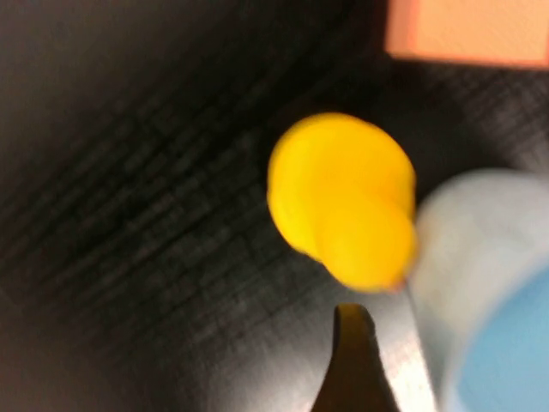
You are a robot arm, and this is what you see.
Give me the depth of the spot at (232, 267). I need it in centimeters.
20.2 centimeters
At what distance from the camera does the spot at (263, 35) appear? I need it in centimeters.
18.1 centimeters
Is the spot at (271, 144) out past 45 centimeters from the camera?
nope
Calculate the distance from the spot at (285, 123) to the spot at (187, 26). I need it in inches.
1.9 inches
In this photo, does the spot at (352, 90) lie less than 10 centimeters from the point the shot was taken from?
nope
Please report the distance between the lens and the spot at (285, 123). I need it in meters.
0.187 meters
